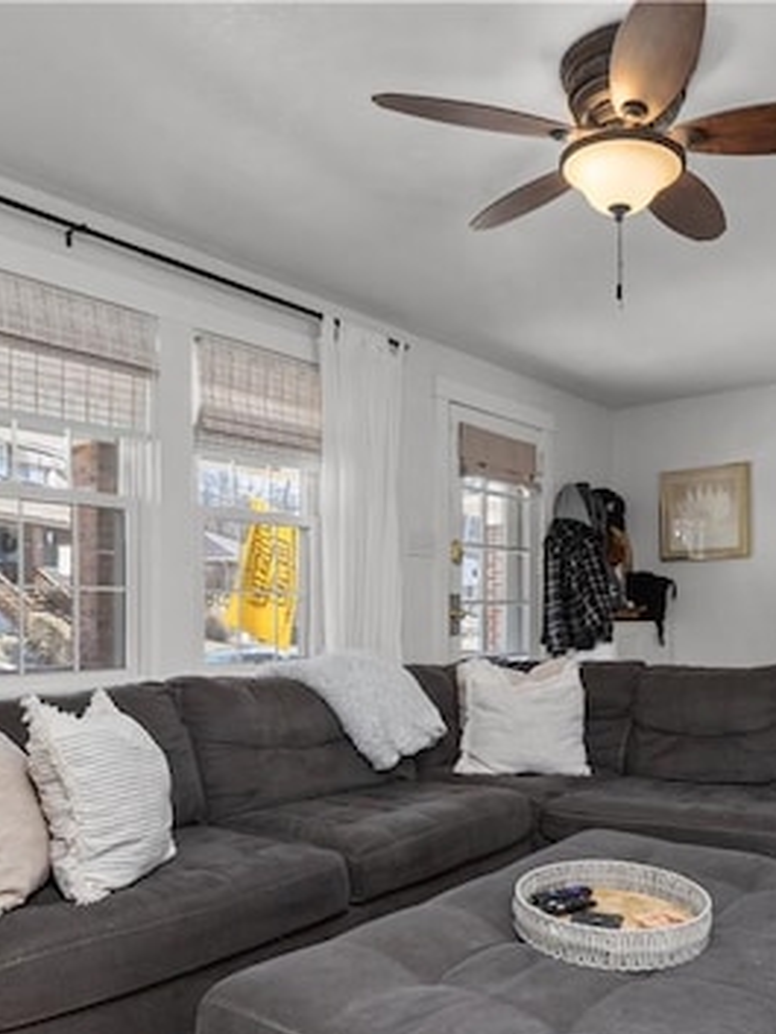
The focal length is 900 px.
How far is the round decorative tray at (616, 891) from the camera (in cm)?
169.2
